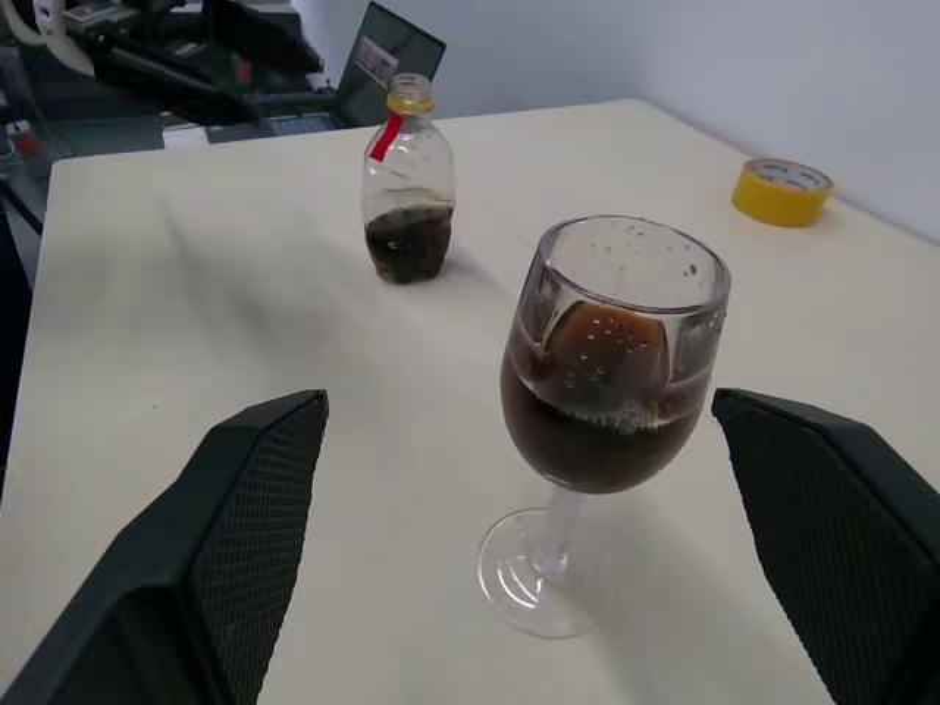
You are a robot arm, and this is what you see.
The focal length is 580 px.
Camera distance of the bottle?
Estimated at 41.6 centimetres.
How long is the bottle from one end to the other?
It's 15.5 centimetres long.
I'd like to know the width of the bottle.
I'd estimate 7.0 centimetres.
